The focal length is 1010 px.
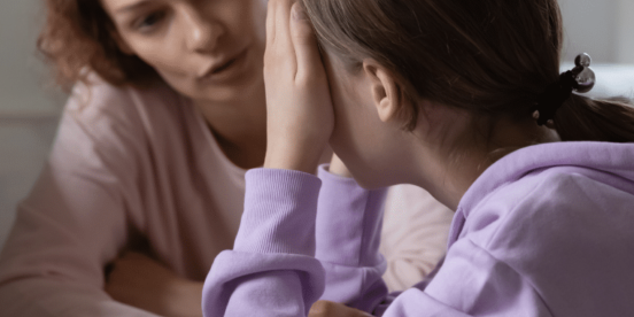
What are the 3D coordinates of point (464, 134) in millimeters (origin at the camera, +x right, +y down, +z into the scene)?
(126, -20, 868)

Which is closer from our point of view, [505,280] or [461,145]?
[505,280]

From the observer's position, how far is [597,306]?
69 cm

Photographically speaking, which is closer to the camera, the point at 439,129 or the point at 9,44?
the point at 439,129

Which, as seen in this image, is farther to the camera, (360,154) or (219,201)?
(219,201)

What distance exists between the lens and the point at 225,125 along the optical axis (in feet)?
4.79

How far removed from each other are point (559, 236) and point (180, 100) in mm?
873

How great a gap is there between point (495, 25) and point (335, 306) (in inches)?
13.3

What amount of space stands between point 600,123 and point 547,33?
85mm

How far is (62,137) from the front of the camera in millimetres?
1412

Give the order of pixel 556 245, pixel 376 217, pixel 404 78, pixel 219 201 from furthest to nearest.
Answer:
pixel 219 201, pixel 376 217, pixel 404 78, pixel 556 245

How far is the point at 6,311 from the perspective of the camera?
1.21 m

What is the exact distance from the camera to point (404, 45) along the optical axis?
2.62ft

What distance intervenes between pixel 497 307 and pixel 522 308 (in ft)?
0.06

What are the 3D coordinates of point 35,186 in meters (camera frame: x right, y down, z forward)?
(-0.39, 0.04, 1.37)

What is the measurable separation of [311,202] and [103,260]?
1.76ft

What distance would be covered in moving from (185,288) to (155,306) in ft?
0.15

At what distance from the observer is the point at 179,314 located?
4.25 ft

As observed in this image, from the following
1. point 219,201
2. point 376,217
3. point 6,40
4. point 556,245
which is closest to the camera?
point 556,245

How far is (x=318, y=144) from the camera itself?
2.98ft

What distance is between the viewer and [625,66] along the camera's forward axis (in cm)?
186

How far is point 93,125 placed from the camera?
4.59ft

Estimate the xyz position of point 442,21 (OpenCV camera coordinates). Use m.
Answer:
(0.10, -0.11, 0.79)
